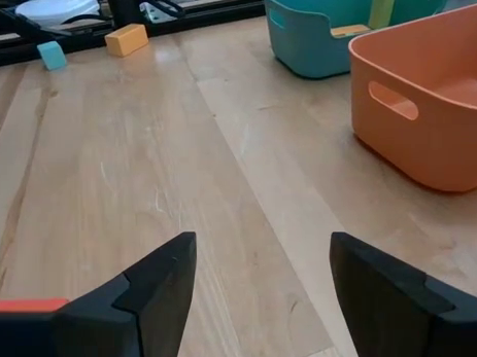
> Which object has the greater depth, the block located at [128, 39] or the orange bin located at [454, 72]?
the block
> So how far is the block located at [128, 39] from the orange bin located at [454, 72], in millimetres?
439 mm
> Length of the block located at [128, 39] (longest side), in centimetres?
6.8 cm
